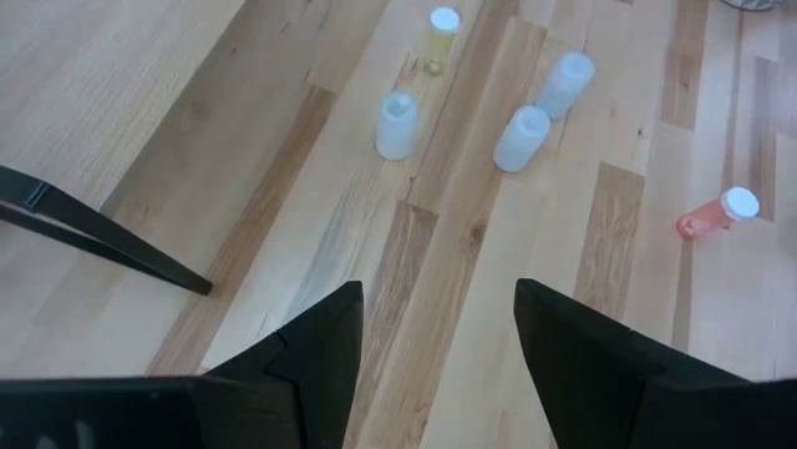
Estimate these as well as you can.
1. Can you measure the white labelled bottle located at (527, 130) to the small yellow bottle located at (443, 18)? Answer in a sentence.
distance from the white labelled bottle located at (527, 130) to the small yellow bottle located at (443, 18) is roughly 0.130 meters
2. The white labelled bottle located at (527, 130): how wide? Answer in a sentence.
Edge to edge, the white labelled bottle located at (527, 130) spans 0.034 meters.
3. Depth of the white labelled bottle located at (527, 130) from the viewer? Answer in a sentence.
The photo places the white labelled bottle located at (527, 130) at a depth of 0.331 meters.
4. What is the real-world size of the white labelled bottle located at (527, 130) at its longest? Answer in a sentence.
The overall length of the white labelled bottle located at (527, 130) works out to 0.063 meters.
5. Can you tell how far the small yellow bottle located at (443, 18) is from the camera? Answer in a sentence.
Measured from the camera, the small yellow bottle located at (443, 18) is 0.362 meters away.
